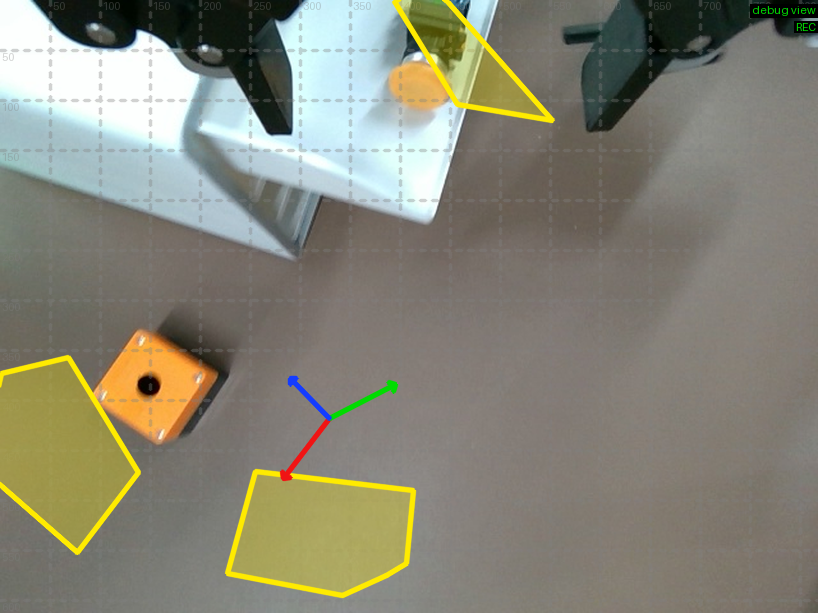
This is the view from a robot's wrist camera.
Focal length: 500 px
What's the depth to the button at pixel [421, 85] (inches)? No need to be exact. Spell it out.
Twelve inches.
